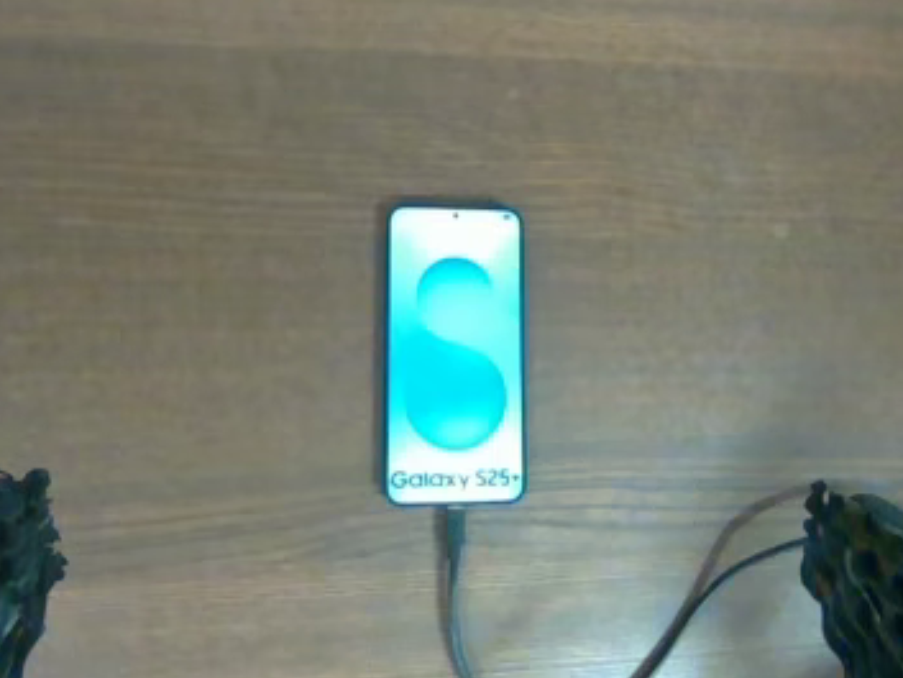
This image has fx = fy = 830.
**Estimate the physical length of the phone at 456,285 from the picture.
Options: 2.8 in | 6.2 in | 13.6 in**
6.2 in

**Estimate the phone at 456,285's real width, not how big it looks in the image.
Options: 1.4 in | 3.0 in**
3.0 in

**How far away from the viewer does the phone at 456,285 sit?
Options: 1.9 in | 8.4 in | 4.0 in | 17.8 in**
17.8 in

